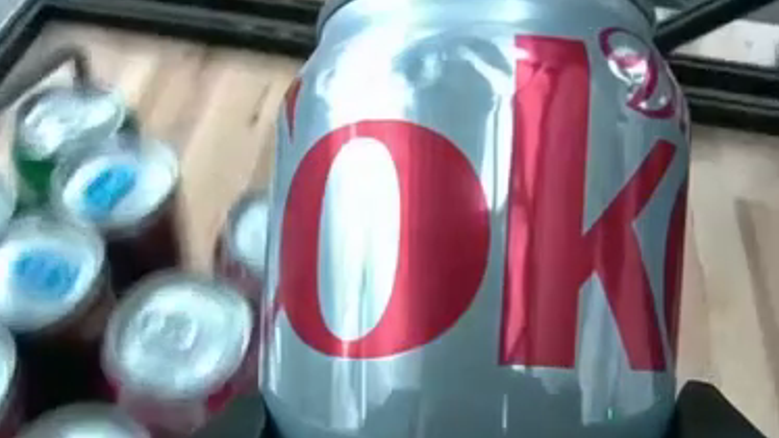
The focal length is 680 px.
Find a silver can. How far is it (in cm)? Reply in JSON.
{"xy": [176, 357], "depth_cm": 25.2}
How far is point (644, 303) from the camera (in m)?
0.08
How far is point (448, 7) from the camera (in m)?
0.09
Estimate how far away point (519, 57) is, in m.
0.08
